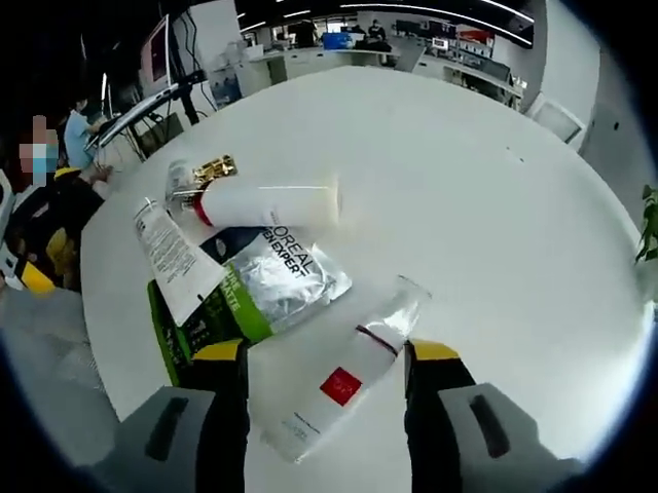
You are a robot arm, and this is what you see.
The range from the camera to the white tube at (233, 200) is six inches.
